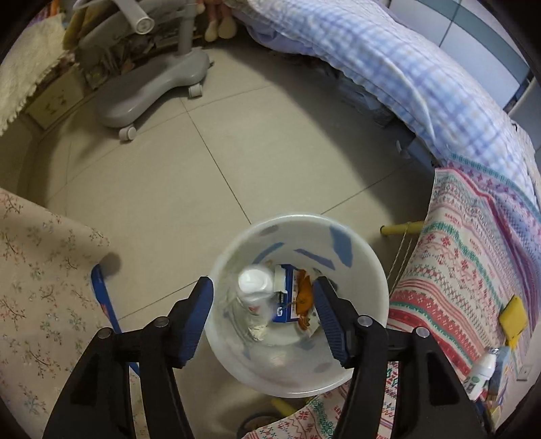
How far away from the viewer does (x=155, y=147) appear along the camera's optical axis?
24.42 inches

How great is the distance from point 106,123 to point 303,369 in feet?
3.149

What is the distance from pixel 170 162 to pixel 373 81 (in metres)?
0.675

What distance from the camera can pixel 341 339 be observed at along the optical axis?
0.069 meters

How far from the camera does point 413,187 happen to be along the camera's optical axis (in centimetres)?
65.3

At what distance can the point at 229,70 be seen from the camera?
2.631ft

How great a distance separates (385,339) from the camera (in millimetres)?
62

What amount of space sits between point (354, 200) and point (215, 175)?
1.427 ft

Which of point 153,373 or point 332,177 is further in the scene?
point 332,177

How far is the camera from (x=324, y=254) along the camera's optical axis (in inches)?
10.32

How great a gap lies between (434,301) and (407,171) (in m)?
0.687

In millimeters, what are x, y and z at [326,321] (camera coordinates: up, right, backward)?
(-45, 29, -88)

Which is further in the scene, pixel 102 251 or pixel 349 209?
pixel 349 209

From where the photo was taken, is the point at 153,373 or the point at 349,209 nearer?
the point at 153,373

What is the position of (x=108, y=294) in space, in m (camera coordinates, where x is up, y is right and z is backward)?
(-0.191, -0.450, -0.450)

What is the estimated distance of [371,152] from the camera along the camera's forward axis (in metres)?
0.682

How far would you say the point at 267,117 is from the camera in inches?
27.30

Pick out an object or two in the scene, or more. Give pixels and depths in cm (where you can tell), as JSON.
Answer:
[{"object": "crushed bottle", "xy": [253, 290]}, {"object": "white bin", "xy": [364, 269], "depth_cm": 21.3}]
